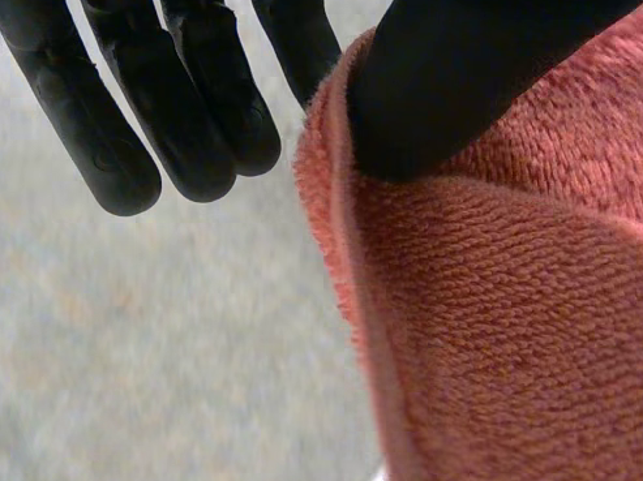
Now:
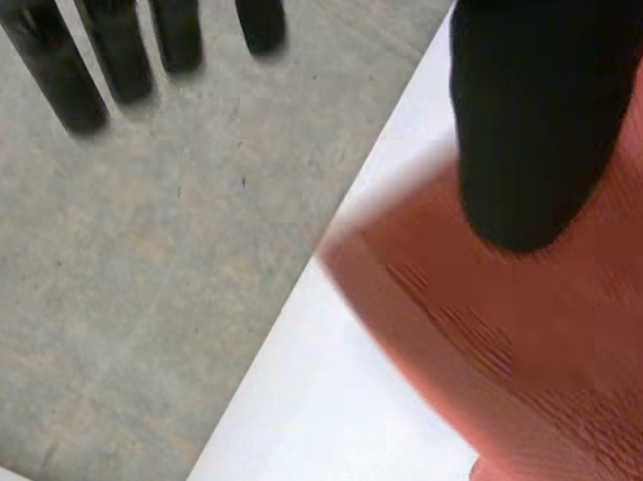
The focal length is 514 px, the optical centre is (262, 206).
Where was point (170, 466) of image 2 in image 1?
out of view
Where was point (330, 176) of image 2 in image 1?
[367, 459]
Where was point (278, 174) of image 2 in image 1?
[329, 446]
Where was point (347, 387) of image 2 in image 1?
out of view
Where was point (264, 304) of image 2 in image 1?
out of view
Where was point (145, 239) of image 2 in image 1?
[218, 470]
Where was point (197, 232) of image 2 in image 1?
[258, 476]
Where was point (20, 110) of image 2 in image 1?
[163, 349]
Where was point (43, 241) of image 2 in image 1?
[145, 451]
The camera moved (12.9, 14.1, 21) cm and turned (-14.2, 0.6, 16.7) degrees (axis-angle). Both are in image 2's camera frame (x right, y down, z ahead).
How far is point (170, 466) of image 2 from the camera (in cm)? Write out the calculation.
Match in image 1: out of view, so can't triangulate
Estimated depth ≈ 52.7 cm
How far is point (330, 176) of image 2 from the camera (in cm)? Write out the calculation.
Match in image 1: (367, 459)
Lens distortion: small
With the camera's turn undone = (367, 459) rotated by (14.2, -0.6, -16.7) degrees = (399, 281)
Shift in y = 281 - 176 = 105 px
Pixels from centre = 281 - 206 = 75 px
Depth = (focal length × move down - pixels from centre × move ahead) / shift = (514 × 14.1 - 75 × 21) / 105 = (7247.4 - 1575) / 105 = 5672.4 / 105 = 54.0 cm
